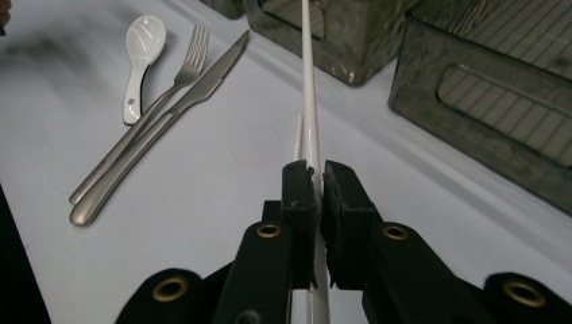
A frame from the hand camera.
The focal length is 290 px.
Prompt: What's the straight distance from point (362, 231) over to point (278, 196) in cm? Tell me briefly.
Response: Roughly 12.9 centimeters.

Prompt: Which of point (362, 231) and point (433, 85) is at the greater distance from the camera? Answer in a sentence.
Response: My answer is point (433, 85).

Prompt: the depth at point (452, 157) in cm? Answer in a sentence.
Response: It's 19.9 centimeters away.

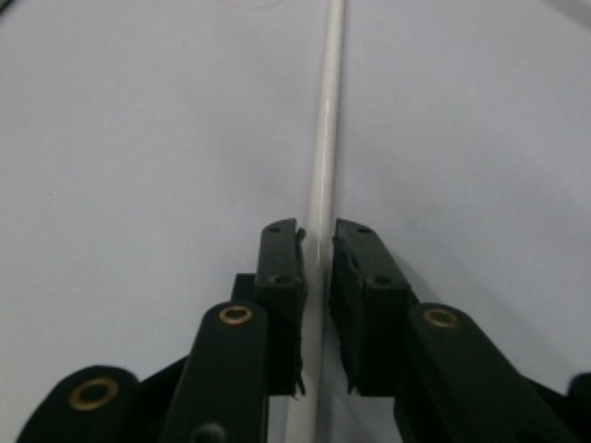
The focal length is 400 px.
Prompt: What's the straight distance from point (277, 277) over to the white chopstick at (329, 111) in cm? Tell me briefly.
Response: Roughly 7.3 centimeters.

Prompt: Which of point (277, 277) and the white chopstick at (329, 111) is at the greater distance from the camera? Answer in a sentence.
Response: My answer is the white chopstick at (329, 111).

Prompt: the depth at point (266, 299) in cm? Answer in a sentence.
Response: It's 7.3 centimeters away.

